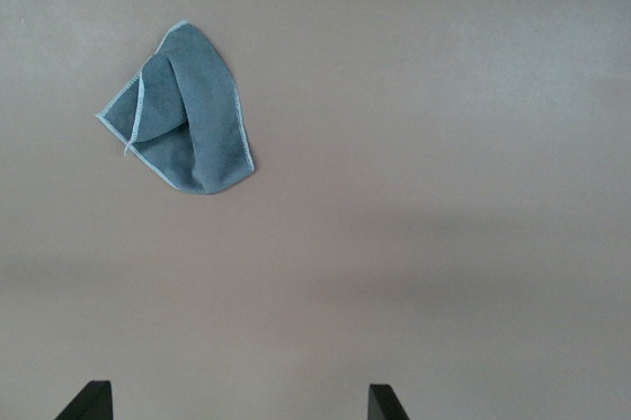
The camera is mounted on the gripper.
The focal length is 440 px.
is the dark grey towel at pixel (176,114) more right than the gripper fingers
No.

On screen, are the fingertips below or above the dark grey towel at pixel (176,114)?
Below.

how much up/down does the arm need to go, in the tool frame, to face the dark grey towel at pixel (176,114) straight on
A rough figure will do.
0.16 m up.

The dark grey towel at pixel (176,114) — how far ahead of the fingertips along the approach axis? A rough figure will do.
Around 0.38 m.

